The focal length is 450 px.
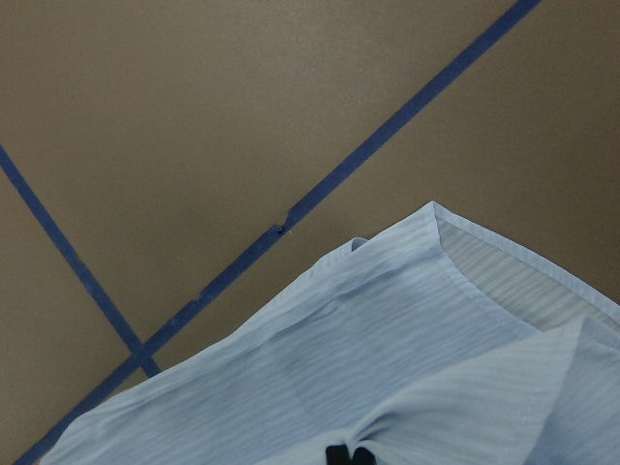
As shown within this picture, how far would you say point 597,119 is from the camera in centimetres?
25.7

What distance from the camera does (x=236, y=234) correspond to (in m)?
0.292

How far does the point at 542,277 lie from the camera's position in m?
0.248

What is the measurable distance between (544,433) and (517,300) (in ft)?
0.227

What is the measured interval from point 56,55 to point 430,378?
0.347 meters

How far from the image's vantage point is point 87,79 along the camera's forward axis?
0.332 m

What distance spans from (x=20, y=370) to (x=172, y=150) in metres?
0.187

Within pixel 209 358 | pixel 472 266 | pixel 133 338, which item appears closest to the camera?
pixel 472 266

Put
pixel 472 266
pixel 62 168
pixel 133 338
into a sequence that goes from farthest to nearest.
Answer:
1. pixel 62 168
2. pixel 133 338
3. pixel 472 266

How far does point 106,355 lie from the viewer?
0.988 feet

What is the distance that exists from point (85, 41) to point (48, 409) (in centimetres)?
26.7

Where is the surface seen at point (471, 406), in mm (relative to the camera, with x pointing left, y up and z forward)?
(-75, -82, 210)

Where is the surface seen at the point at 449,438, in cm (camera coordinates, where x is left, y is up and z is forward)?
(-6.4, -9.5, 20.6)

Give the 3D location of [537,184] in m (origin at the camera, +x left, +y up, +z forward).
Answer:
(-0.130, 0.027, 0.258)

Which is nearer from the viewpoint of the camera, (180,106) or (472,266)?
(472,266)

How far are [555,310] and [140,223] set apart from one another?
0.263 meters

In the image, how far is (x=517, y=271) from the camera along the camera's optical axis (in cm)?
25.1

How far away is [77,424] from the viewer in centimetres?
28.0

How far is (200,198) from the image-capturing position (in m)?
0.301

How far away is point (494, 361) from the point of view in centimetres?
22.3

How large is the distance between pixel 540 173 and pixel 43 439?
1.190ft

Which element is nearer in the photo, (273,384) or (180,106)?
(273,384)
